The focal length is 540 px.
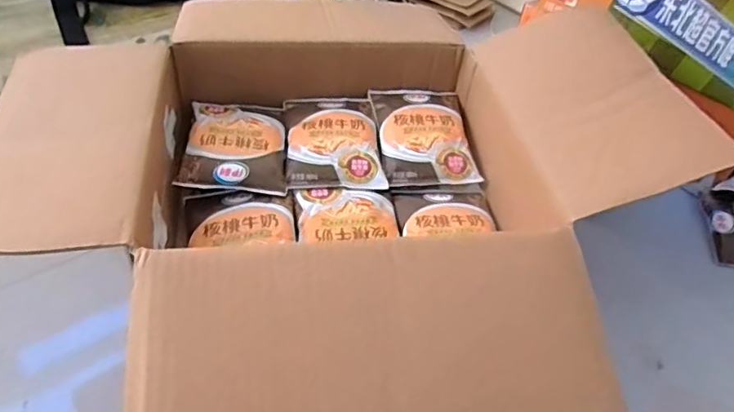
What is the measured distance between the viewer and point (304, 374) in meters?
0.321

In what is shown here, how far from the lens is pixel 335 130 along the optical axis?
21.53 inches

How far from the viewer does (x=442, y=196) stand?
1.757 ft

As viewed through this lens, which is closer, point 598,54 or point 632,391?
point 632,391

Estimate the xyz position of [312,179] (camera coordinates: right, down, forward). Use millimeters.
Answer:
(-52, -25, 516)

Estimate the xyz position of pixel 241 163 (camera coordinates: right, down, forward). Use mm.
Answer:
(-117, -39, 501)

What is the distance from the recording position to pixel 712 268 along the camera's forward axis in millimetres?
540

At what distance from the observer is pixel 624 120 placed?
1.427 ft

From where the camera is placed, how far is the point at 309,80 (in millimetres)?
583

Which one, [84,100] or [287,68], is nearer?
[84,100]

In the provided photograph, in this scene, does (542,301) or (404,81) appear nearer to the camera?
(542,301)

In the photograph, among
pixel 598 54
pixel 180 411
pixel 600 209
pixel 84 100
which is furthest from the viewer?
pixel 598 54

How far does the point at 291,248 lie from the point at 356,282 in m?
0.049

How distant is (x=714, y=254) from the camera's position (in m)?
0.551

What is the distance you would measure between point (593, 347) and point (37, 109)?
0.451 m

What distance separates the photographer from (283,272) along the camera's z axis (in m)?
0.348

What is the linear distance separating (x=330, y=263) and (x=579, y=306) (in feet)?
0.563

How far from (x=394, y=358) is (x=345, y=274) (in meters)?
0.062

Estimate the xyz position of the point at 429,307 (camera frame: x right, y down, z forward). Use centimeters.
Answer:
(4.0, 6.6, 35.1)

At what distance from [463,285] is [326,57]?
1.012 feet

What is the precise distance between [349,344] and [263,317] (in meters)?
0.056

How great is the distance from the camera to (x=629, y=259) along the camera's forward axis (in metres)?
0.529

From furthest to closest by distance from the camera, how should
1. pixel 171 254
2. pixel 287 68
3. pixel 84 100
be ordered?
pixel 287 68, pixel 84 100, pixel 171 254
